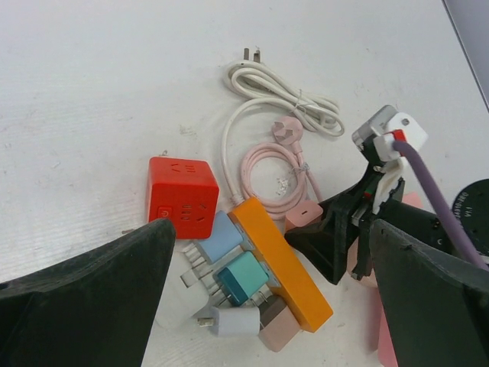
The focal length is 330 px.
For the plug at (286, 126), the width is 1.5 in.
